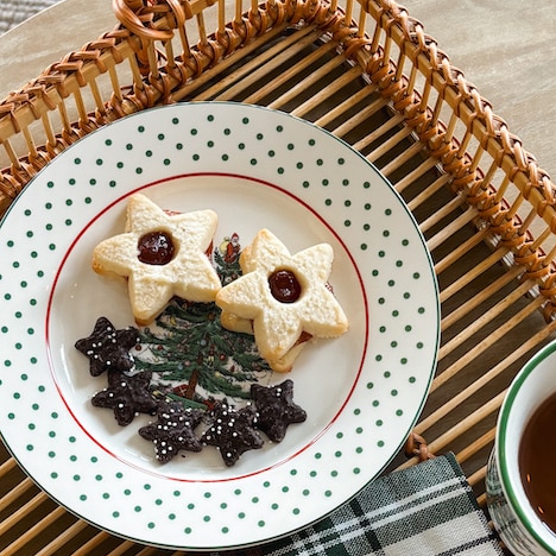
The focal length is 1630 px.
the ceramic plate distance from lens (cm) = 73.6
the shortbread star cookie at 283,298 distance from lens (cm) = 72.9
the point at 405,248 distance from lens (cm) = 73.6
the point at 114,393 distance from lens (cm) = 72.5
the point at 19,360 distance from lens (cm) = 72.3
the point at 159,253 distance from lens (cm) = 73.1
